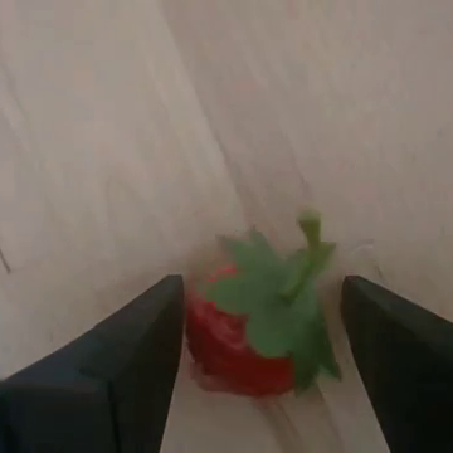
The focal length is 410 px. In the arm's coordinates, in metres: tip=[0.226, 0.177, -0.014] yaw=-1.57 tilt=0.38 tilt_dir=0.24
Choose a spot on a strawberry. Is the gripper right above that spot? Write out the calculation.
Strawberry: at (261, 325)
Going straight down, the gripper lands at: (273, 292)
Gap right in the image ~ -0.003 m
Gap up in the image ~ -0.005 m
Image right, in the arm's axes = (cos(yaw), sin(yaw)) = (cos(-1.57), sin(-1.57)) = (0.001, -1.000)
Image up, in the arm's axes = (-sin(yaw), cos(yaw)) = (1.000, 0.001)
Move = gap right * image right + gap up * image up = -0.003 * (0.001, -1.000) + (-0.005) * (1.000, 0.001) = (-0.005, 0.003) m
Goal = tip + move = (0.226, 0.177) + (-0.005, 0.003) = (0.221, 0.180) m
Length of the move = sqrt((-0.005)**2 + 0.003**2) = 0.006 m
Lined up (within 0.02 m)? 0.006 < 0.02, so yes
